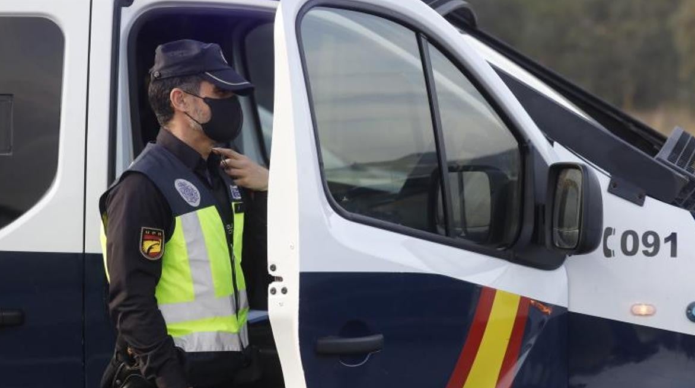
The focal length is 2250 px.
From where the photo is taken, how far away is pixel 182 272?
5742 millimetres

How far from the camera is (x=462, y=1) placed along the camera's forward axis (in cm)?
808

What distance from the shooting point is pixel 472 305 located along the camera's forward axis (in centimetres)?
602

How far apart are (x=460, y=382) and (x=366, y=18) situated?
1.03 metres

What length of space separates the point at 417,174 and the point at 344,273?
69 centimetres

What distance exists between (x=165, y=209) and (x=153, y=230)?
11 centimetres

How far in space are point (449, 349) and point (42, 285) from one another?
3.65 feet

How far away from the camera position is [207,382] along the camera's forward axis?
5.92m

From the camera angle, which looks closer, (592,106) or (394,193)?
(394,193)

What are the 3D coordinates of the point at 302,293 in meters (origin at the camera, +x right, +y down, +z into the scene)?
(-0.11, 0.24, 5.46)

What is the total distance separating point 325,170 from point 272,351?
4.09ft

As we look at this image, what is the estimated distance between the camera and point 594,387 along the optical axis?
6.37 metres

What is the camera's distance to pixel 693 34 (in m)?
39.2

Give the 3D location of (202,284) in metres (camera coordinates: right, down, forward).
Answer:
(-0.37, 0.23, 5.77)

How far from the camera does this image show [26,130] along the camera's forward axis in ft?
20.4

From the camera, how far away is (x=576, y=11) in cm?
6066

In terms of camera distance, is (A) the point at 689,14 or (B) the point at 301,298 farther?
(A) the point at 689,14

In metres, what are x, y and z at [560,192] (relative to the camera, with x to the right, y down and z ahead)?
(0.58, 0.00, 6.12)

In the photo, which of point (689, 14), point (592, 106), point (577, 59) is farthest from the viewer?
point (577, 59)

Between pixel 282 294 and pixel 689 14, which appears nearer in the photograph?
pixel 282 294

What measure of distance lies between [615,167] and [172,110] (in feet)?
4.39

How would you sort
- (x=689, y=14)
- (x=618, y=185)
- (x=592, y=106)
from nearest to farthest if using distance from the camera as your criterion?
(x=618, y=185)
(x=592, y=106)
(x=689, y=14)

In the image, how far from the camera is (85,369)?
243 inches
